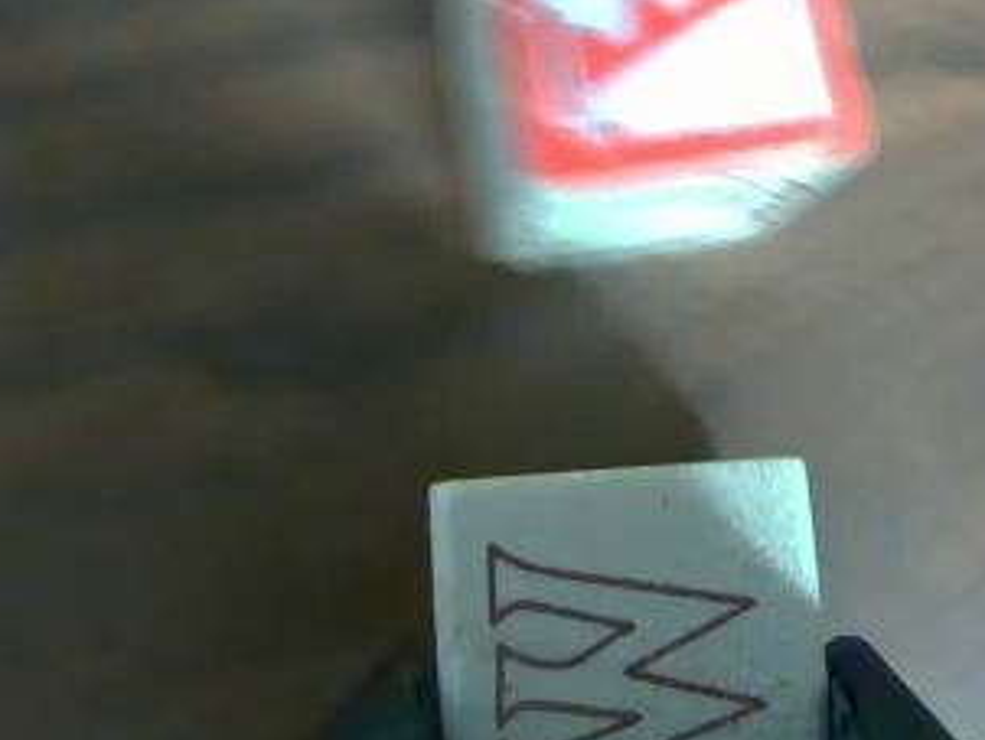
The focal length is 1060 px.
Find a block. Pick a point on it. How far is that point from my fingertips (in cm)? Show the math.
Where the fingertips would meet: at (621, 695), depth: about 9.5 cm
Block: at (627, 578), depth: about 8.3 cm
Forward = object depth - fingertip depth = 8.3 - 9.5 = -1.2 cm
Right of the fingertips: about 0.1 cm
Down from the fingertips: about -1.4 cm
Total distance = sqrt(forward^2 + right^2 + down^2) = sqrt((-1.2)^2 + 0.1^2 + (-1.4)^2) = 1.8 cm
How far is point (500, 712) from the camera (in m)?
0.08
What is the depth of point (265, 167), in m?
0.11
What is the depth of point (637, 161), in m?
0.09
